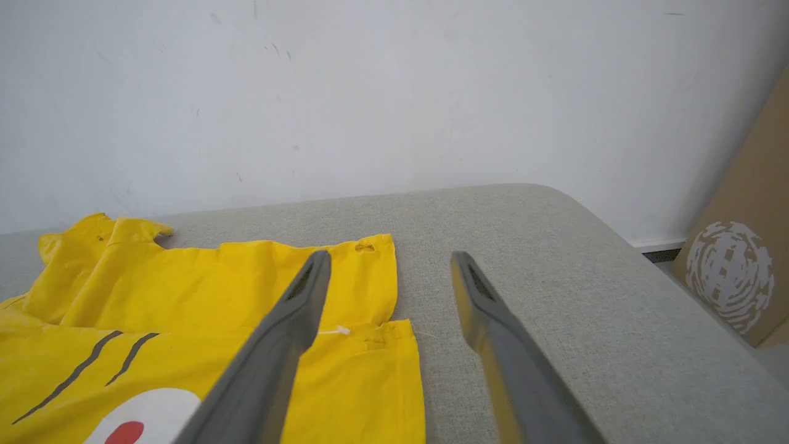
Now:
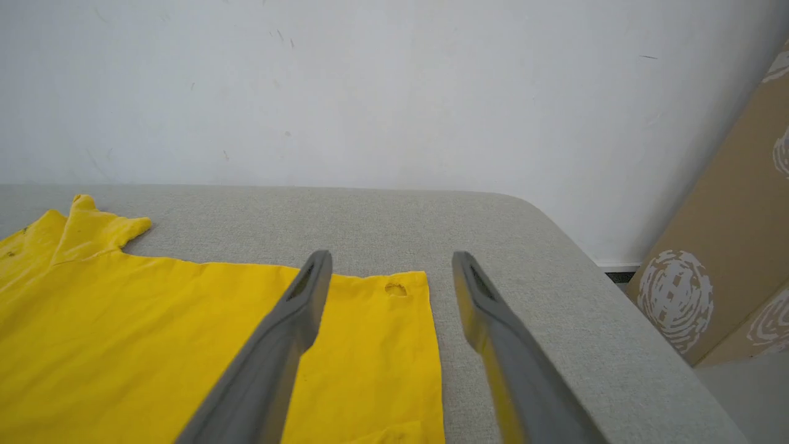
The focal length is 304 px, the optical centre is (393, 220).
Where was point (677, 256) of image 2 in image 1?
[727, 228]
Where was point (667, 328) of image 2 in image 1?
[722, 307]
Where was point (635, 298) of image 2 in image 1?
[683, 278]
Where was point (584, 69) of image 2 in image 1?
[602, 37]
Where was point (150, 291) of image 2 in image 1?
[167, 332]
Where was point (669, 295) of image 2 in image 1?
[722, 271]
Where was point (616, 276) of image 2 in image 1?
[657, 255]
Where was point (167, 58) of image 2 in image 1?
[169, 88]
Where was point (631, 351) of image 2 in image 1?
[692, 354]
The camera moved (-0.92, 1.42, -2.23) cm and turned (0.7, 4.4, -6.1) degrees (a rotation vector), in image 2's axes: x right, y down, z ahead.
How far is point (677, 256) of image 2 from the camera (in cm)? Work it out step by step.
Same point in image 1: (727, 228)
Lens distortion: too large to triangulate
Estimated depth ≈ 67.8 cm
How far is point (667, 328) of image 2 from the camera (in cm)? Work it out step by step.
Same point in image 1: (722, 307)
Lens distortion: too large to triangulate
Estimated depth ≈ 68.8 cm
